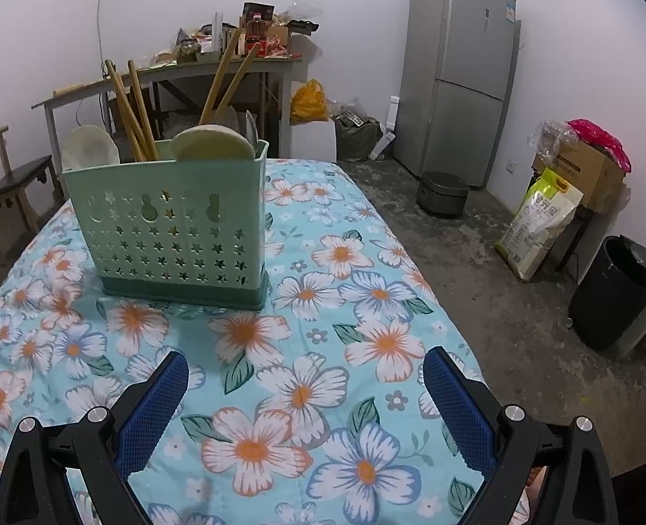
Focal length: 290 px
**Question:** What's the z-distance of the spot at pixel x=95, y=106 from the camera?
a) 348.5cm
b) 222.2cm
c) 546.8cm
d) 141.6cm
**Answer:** d

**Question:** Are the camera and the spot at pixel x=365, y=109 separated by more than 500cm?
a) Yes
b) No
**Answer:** b

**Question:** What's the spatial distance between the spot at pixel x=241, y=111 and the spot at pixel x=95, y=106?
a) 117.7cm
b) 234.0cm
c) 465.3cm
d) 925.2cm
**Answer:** a

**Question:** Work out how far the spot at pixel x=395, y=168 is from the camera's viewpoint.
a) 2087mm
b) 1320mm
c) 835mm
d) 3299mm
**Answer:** a

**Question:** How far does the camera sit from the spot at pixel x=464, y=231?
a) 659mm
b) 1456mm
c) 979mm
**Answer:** b

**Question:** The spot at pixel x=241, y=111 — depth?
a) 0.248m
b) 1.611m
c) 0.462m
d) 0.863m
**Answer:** b

